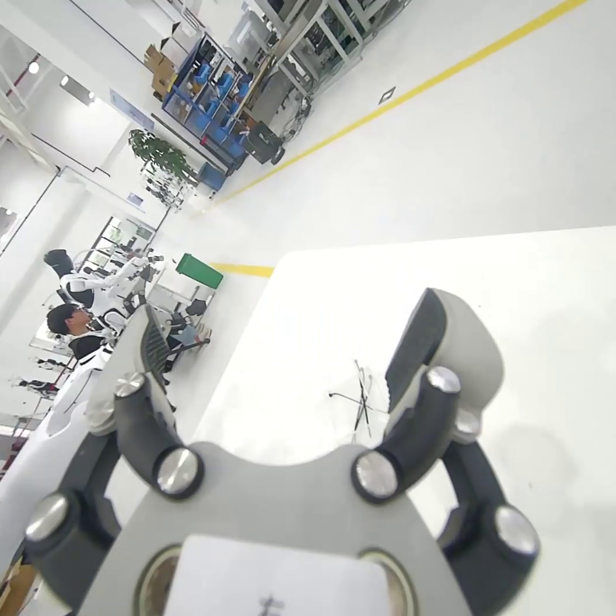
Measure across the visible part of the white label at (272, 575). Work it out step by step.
Physical size ≈ 3.5 cm
Edge pixels: (175, 575), (385, 575)
Size in pixels = 385 - 175 = 210 px
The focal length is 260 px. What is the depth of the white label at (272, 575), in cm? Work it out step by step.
Depth = focal length · physical size / size in pixels = 260 · 3.5 / 210 = 4.3 cm
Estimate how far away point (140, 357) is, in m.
0.091
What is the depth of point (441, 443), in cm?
6.5
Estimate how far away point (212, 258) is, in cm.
362.5
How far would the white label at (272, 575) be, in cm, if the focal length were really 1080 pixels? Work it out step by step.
Depth = focal length · physical size / size in pixels = 1080 · 3.5 / 210 = 18.0 cm
